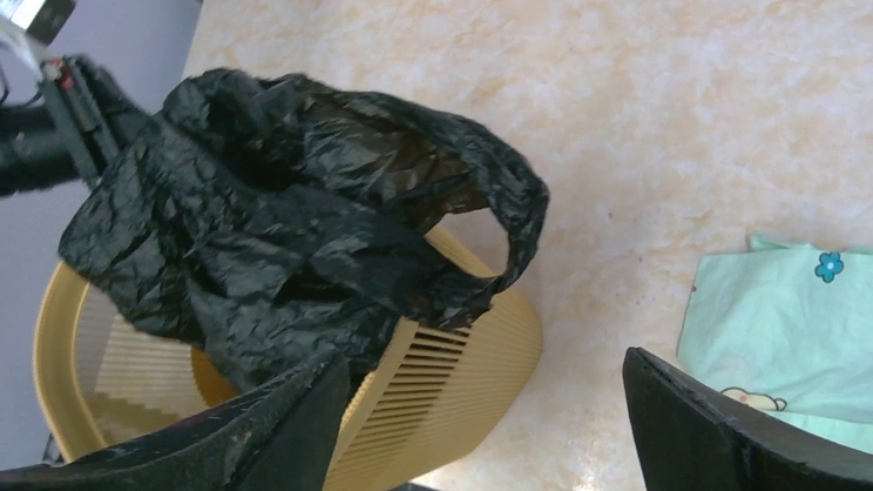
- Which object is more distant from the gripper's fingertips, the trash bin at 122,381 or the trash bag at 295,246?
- The trash bin.
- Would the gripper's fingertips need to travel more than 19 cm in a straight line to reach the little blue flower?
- Yes.
